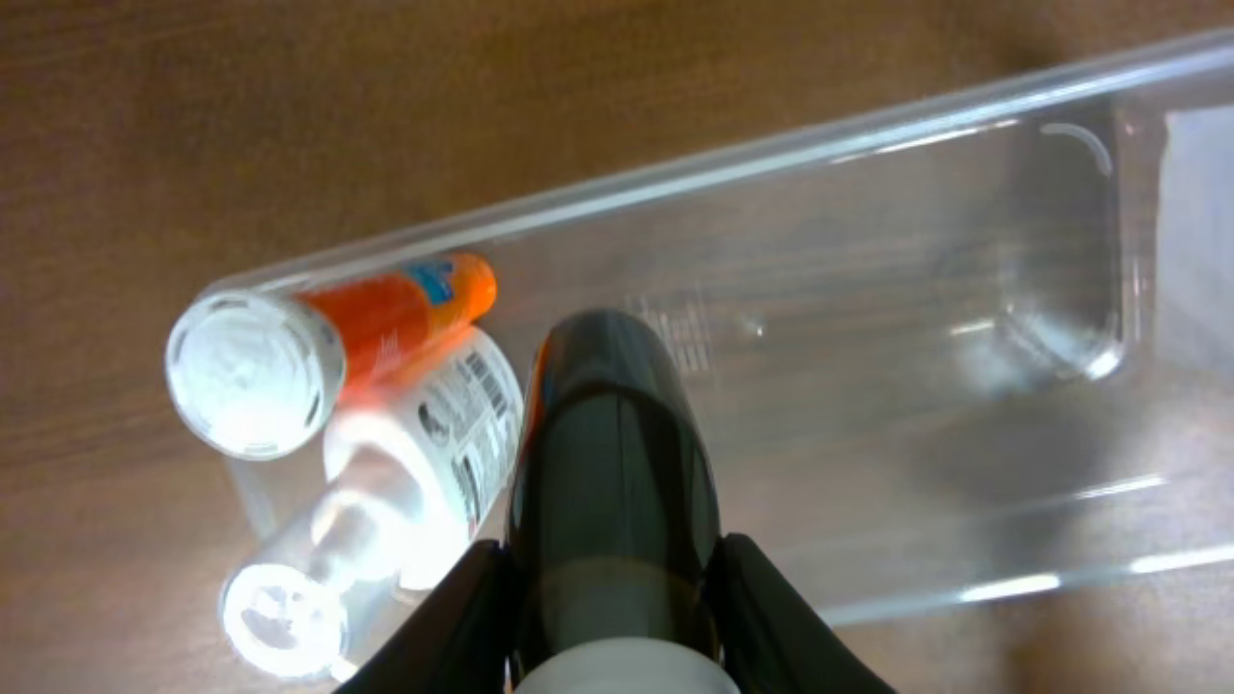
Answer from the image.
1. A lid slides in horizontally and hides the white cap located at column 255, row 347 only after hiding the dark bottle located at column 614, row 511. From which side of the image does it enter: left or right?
Right.
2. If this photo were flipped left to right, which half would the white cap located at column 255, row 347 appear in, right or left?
Right.
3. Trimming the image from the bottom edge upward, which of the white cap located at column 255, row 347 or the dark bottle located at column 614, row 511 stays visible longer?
The white cap.
